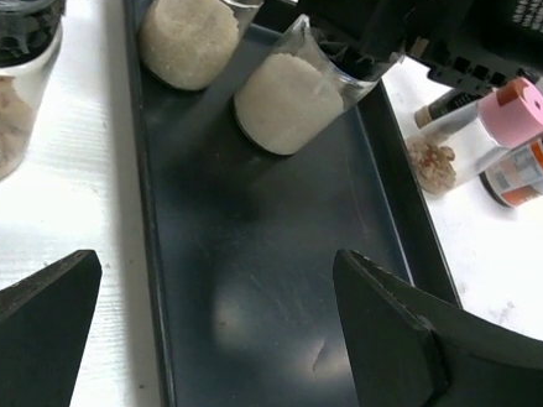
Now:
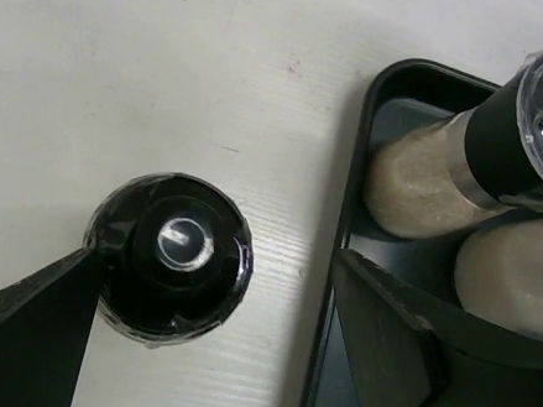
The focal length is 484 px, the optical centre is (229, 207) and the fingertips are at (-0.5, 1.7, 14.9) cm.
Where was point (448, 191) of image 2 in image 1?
[212, 8]
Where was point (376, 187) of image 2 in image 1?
[150, 38]
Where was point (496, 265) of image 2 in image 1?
[270, 88]
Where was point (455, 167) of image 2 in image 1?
out of view
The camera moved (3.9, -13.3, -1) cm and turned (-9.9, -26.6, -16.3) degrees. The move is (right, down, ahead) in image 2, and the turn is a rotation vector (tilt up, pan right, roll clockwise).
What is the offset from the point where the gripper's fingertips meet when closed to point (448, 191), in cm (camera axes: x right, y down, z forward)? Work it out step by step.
In image 1: (212, 8)
Lens distortion: small
Without the rotation = (212, 8) rotated by (9.9, 26.6, 16.3) degrees = (548, -94)
Parallax in y = -94 - 191 = -285 px
Pixels from centre = -94 - 207 = -301 px
Depth = (focal length × move down - pixels from centre × move ahead) / parallax = (484 × (-13.3) - (-301) × (-1)) / (-285) = (-6437.2 - 301) / (-285) = -6738.2 / (-285) = 23.6 cm
Right of the camera = (x - centre x) × depth / focal length = (448 - 229) × 23.6 / 484 = 10.7 cm
Down from the camera = (y - centre y) × depth / focal length = (191 - 207) × 23.6 / 484 = -0.8 cm
From the fingertips = (right, down, depth) - fingertips = (10.7, -0.8, 23.6) - (-0.5, 1.7, 14.9) = (11.2, -2.5, 8.7) cm
Is that point where the fingertips would close? no
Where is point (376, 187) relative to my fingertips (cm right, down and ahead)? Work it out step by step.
In image 1: (150, 38)
Lens distortion: small
Without the rotation = (150, 38) rotated by (9.9, 26.6, 16.3) degrees = (454, -60)
Parallax in y = -60 - 187 = -247 px
Pixels from centre = -60 - 207 = -267 px
Depth = (focal length × move down - pixels from centre × move ahead) / parallax = (484 × (-13.3) - (-267) × (-1)) / (-247) = (-6437.2 - 267) / (-247) = -6704.2 / (-247) = 27.1 cm
Right of the camera = (x - centre x) × depth / focal length = (376 - 229) × 27.1 / 484 = 8.2 cm
Down from the camera = (y - centre y) × depth / focal length = (187 - 207) × 27.1 / 484 = -1.1 cm
From the fingertips = (right, down, depth) - fingertips = (8.2, -1.1, 27.1) - (-0.5, 1.7, 14.9) = (8.7, -2.8, 12.2) cm
Is that point where the fingertips would close? no
